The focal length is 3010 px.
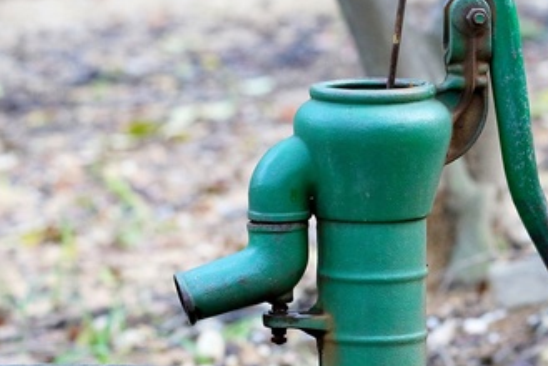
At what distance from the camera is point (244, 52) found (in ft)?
56.6

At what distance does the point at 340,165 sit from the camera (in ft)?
12.9

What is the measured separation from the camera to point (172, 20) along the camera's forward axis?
19.7 meters

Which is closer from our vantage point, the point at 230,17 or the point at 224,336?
the point at 224,336

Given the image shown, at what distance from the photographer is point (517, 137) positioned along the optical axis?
4.11m

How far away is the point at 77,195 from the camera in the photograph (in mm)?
12467

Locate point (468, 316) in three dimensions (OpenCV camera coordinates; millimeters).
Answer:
(569, 391, 8801)

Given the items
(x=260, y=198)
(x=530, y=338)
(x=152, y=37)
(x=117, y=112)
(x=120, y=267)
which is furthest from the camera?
(x=152, y=37)

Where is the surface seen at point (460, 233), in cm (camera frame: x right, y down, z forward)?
(56, 15, 906)

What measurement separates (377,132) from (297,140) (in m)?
0.18

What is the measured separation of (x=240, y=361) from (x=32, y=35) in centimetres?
1093

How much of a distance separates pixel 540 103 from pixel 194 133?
5.27 ft

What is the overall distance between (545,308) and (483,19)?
181 inches

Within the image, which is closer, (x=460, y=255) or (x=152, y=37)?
(x=460, y=255)

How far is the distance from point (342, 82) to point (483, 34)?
9.7 inches

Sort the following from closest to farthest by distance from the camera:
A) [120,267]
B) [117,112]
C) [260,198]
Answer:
1. [260,198]
2. [120,267]
3. [117,112]

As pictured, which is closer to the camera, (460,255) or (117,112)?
(460,255)

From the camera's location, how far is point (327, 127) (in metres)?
3.92

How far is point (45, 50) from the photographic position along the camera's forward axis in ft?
60.5

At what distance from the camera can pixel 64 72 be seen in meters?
17.2

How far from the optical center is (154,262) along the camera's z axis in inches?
417

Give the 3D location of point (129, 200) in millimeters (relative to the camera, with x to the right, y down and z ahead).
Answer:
(-570, 69, 11853)

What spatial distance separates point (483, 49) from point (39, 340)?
5.39 meters
